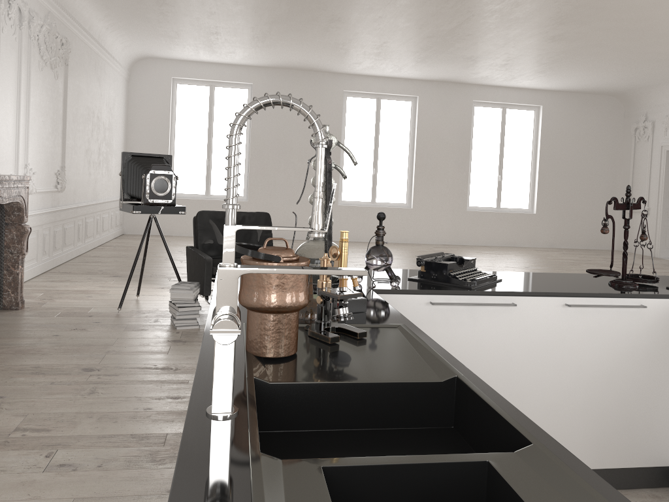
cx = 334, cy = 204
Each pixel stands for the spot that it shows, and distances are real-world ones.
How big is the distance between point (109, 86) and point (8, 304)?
20.5 ft

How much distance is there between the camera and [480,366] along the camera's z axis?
8.03ft

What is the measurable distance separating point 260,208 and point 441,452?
12.0 m

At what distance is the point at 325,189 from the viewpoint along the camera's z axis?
7.53 feet

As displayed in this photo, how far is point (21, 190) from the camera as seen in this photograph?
17.1 ft

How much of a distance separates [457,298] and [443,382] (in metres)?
1.16

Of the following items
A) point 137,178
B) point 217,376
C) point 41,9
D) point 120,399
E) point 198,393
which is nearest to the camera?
point 217,376

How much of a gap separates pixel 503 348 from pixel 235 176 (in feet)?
5.99

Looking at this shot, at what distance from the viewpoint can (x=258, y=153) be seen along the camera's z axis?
12.9m

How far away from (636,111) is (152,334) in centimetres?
1316

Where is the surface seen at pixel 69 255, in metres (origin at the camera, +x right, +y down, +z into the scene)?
(-3.86, 0.74, 8.41)

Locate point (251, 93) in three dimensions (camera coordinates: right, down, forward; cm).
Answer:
(-186, -249, 1298)

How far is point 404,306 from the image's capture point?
7.81 ft

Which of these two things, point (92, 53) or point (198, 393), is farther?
point (92, 53)

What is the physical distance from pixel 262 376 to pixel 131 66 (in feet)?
40.3

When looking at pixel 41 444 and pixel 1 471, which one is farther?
pixel 41 444

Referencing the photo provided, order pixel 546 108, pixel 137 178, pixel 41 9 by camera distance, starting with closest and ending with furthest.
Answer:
pixel 137 178, pixel 41 9, pixel 546 108

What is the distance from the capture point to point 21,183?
5206 mm

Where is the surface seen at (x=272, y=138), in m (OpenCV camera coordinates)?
(-1.40, -1.49, 12.95)

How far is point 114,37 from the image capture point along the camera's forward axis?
1018 cm

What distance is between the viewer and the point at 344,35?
32.0 ft

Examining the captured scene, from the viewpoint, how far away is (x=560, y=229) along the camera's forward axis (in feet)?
46.7

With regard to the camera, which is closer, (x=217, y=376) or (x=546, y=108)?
(x=217, y=376)
